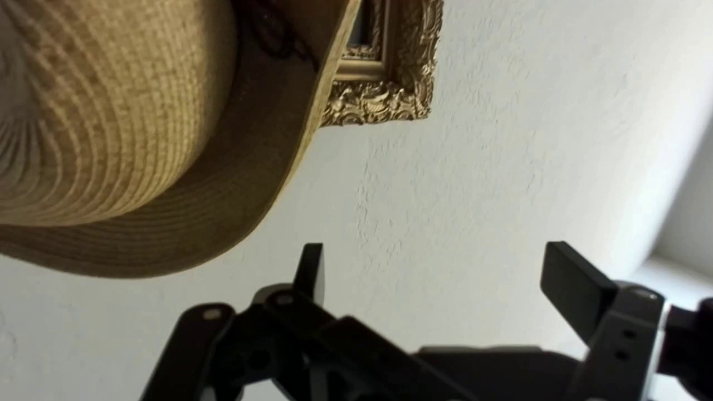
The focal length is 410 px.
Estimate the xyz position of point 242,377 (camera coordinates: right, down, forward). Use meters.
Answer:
(-0.032, 0.048, 0.112)

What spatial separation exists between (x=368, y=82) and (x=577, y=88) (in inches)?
22.14

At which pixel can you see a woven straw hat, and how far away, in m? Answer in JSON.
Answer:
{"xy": [127, 117], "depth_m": 0.131}

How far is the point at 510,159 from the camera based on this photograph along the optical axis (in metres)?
0.676

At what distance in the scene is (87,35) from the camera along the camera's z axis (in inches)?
4.46

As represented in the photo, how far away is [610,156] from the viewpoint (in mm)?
947

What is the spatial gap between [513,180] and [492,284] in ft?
0.687

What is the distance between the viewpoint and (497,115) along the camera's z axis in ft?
1.997

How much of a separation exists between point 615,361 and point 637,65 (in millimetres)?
1016

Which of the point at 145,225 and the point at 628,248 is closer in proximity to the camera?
the point at 145,225

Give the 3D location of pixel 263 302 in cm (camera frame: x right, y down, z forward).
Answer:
(-2.7, 2.7, 11.3)

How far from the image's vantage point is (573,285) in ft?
0.450

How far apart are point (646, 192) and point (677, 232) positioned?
0.398 meters

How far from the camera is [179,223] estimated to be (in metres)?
0.212

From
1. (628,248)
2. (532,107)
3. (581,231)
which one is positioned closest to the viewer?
(532,107)

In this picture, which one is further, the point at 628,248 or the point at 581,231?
the point at 628,248

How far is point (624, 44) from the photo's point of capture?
31.45 inches

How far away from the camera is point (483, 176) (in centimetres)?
64.3
